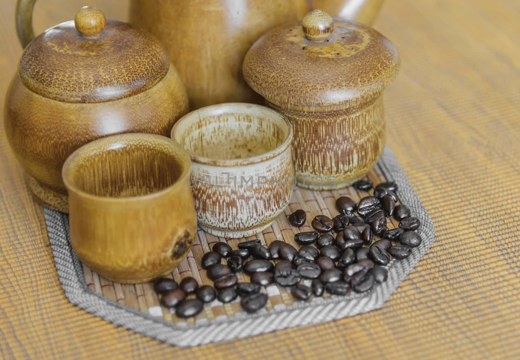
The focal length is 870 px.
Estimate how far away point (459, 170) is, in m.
0.43
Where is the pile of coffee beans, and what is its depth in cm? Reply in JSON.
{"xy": [308, 263], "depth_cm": 36.2}
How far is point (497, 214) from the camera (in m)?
0.40
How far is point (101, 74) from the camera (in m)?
0.36
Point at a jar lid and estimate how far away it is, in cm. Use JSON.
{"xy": [321, 64], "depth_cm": 37.9}
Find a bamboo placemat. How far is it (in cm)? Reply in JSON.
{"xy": [232, 314], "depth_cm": 34.6}
